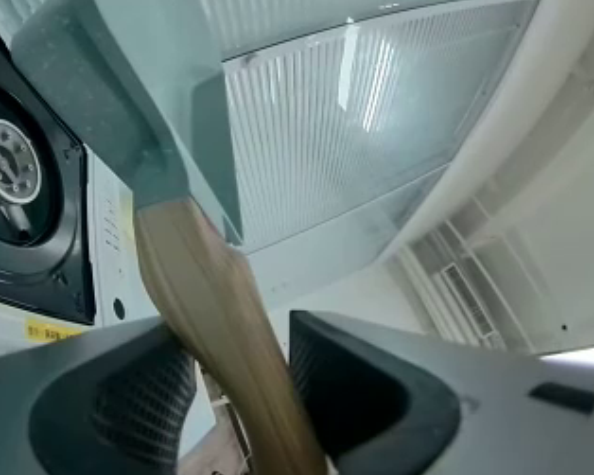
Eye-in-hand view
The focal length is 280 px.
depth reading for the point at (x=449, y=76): 92.8 cm
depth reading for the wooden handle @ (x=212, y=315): 8.7 cm
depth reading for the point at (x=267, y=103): 65.0 cm
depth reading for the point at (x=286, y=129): 77.9 cm
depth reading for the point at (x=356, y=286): 376.0 cm
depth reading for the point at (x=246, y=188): 95.8 cm
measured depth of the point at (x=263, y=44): 49.2 cm
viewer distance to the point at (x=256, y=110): 65.9 cm
